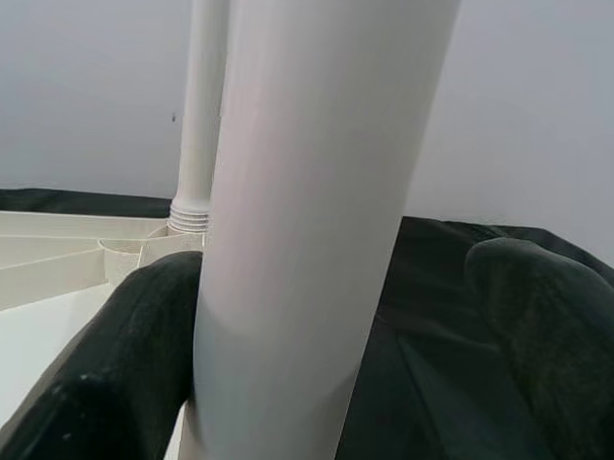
At what distance from the camera does the surface at (270, 322) appear?
The depth is 7 cm.
Between the surface at (213, 301) and the surface at (572, 306), how far is it?
They're about 6 cm apart.
What's the range from the camera to the surface at (442, 18)?
6 cm or so.
